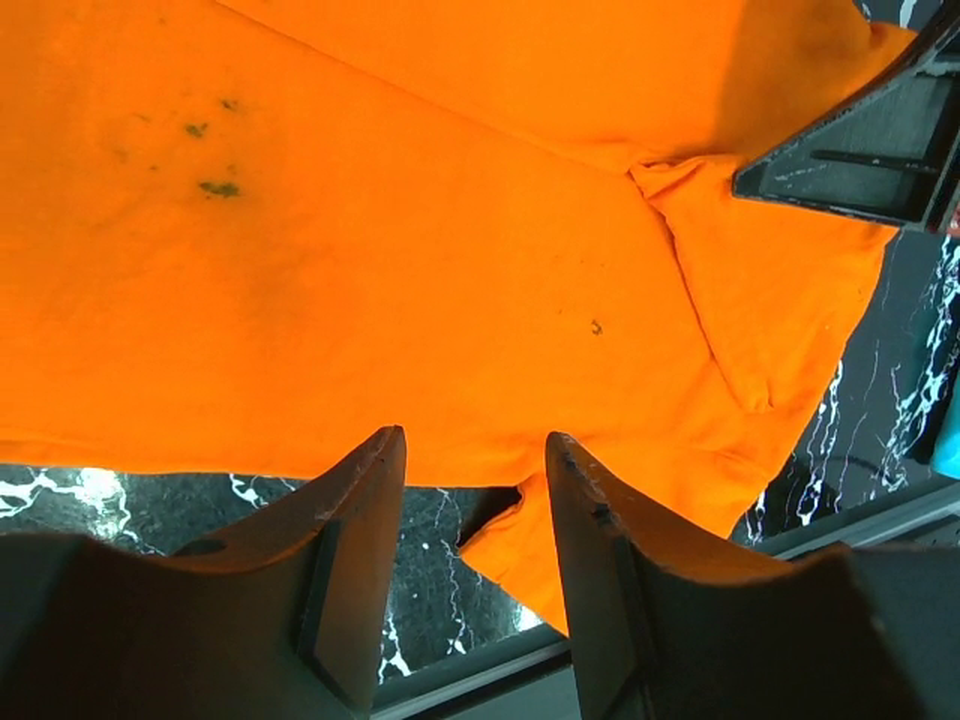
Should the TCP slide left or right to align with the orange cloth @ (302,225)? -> left
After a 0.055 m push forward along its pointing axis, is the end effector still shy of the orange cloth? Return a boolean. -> true
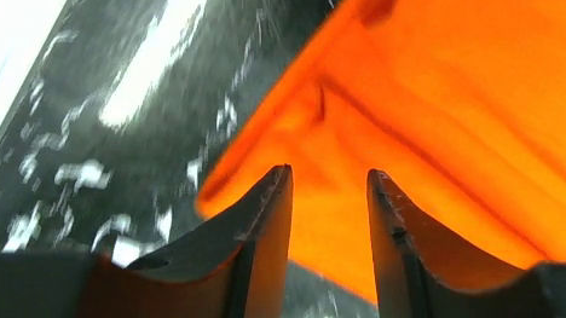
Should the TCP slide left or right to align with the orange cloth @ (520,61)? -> right
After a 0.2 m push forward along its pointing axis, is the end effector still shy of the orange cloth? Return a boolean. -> false
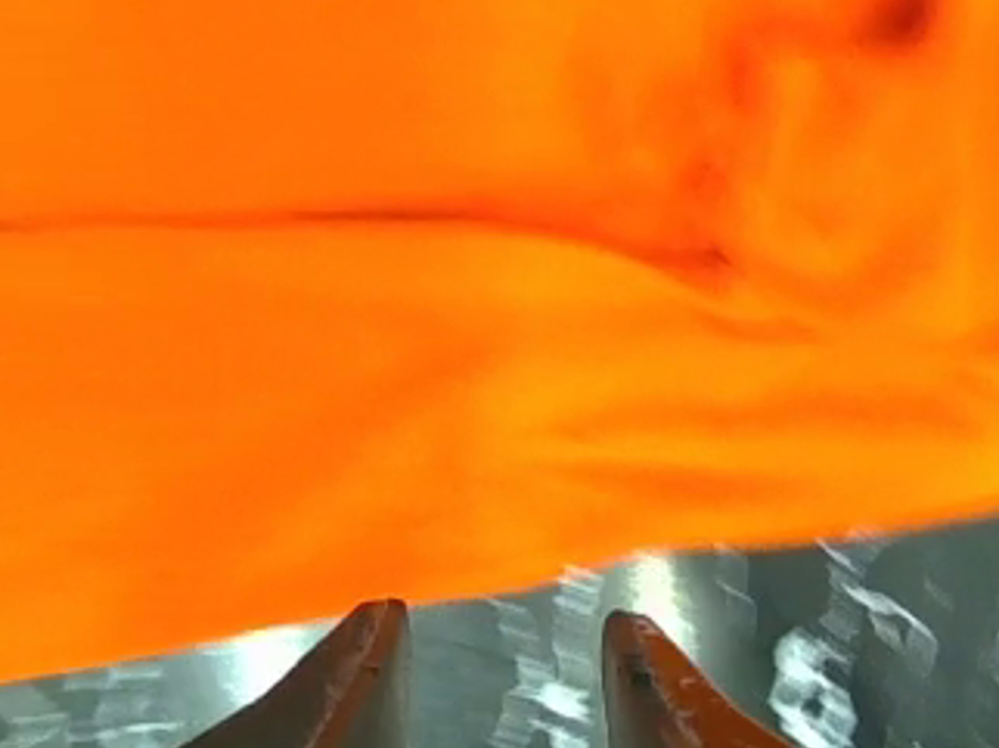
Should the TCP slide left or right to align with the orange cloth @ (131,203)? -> left
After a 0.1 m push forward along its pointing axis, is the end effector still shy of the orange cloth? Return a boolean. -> true
